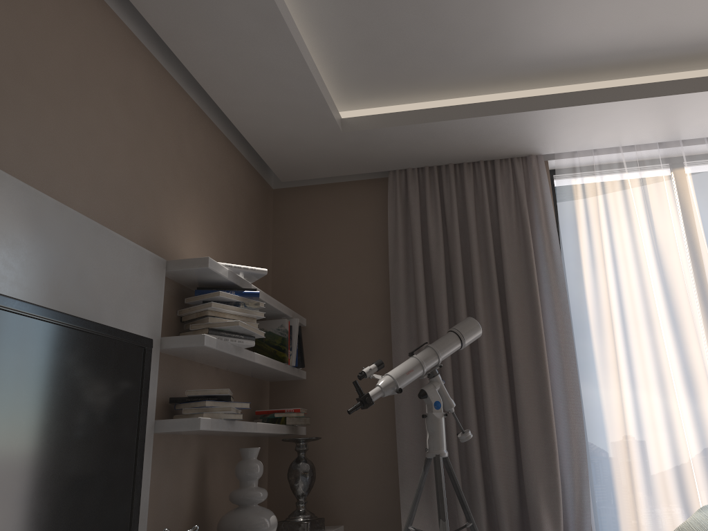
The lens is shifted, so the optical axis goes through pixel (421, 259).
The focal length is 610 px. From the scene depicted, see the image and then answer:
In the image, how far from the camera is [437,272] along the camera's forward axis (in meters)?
3.64

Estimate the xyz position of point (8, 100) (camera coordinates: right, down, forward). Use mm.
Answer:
(-1237, -477, 1826)

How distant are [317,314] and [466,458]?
126 centimetres

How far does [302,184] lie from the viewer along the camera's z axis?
408 centimetres

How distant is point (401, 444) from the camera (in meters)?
3.40

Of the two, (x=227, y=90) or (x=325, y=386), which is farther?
(x=325, y=386)

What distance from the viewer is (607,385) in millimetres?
3387

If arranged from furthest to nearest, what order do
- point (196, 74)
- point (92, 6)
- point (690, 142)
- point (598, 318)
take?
point (690, 142), point (598, 318), point (196, 74), point (92, 6)

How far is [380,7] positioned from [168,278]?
1531 millimetres

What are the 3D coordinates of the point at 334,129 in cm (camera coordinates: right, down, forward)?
(-48, -72, 339)

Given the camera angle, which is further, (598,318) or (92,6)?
(598,318)

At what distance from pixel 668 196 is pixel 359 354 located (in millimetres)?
2132

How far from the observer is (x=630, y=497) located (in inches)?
127

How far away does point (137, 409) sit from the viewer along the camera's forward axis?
2025mm

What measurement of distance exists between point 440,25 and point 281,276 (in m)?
1.88

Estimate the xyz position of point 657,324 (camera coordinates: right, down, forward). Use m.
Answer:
(1.33, 0.37, 3.43)

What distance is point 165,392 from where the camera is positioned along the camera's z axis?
2.55 meters

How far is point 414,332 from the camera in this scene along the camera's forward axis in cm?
362

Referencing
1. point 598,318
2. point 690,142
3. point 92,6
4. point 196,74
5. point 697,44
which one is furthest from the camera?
point 690,142

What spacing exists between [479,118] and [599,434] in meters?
1.86

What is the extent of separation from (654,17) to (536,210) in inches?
48.9

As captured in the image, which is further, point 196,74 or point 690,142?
point 690,142

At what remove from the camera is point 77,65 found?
2.17m
